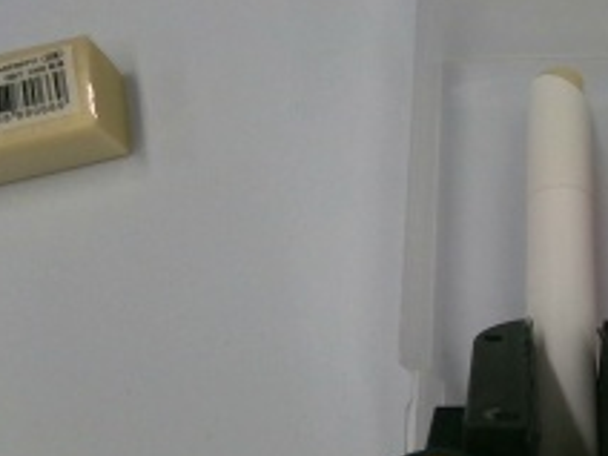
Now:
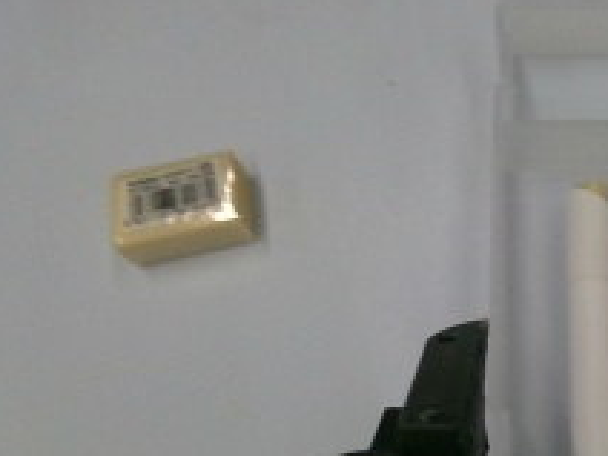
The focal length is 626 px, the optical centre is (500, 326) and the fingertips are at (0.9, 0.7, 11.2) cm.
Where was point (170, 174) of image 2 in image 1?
[8, 66]
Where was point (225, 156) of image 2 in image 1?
[79, 43]
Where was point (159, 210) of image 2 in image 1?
out of view
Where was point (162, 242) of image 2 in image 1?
[2, 156]
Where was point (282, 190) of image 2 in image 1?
[162, 88]
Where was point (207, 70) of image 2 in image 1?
out of view
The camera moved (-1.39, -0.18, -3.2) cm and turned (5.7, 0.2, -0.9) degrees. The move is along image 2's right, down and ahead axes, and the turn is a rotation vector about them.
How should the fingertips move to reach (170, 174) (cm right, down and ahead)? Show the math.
Match in image 1: (8, 66)
Lens distortion: small
Without the rotation = (8, 66) rotated by (-5.7, -0.2, 0.9) degrees = (26, 128)
Shift in x = 26 − 170 = -144 px
Pixels from centre = 26 − 500 = -474 px
Depth = (focal length × move right − pixels from centre × move ahead) / shift = (626 × (-1.39) − (-474) × (-3.2)) / (-144) = (-870.14 − 1516.8) / (-144) = -2386.94 / (-144) = 16.6 cm
Right of the camera = (x − centre x) × depth / focal length = (170 − 500) × 16.6 / 626 = -8.8 cm
Down from the camera = (y − centre y) × depth / focal length = (174 − 326) × 16.6 / 626 = -4.0 cm
Offset = (right, down, depth) − fingertips = (-8.8, -4.0, 16.6) − (0.9, 0.7, 11.2) = (-9.7, -4.7, 5.4) cm
Between the fingers? no
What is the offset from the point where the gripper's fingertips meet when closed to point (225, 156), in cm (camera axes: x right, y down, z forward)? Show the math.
Match in image 1: (79, 43)
Lens distortion: small
Without the rotation = (79, 43) rotated by (-5.7, -0.2, 0.9) degrees = (96, 108)
Shift in x = 96 − 225 = -129 px
Pixels from centre = 96 − 500 = -404 px
Depth = (focal length × move right − pixels from centre × move ahead) / shift = (626 × (-1.39) − (-404) × (-3.2)) / (-129) = (-870.14 − 1292.8) / (-129) = -2162.94 / (-129) = 16.8 cm
Right of the camera = (x − centre x) × depth / focal length = (225 − 500) × 16.8 / 626 = -7.4 cm
Down from the camera = (y − centre y) × depth / focal length = (156 − 326) × 16.8 / 626 = -4.6 cm
Offset = (right, down, depth) − fingertips = (-7.4, -4.6, 16.8) − (0.9, 0.7, 11.2) = (-8.3, -5.3, 5.6) cm
Between the fingers? no
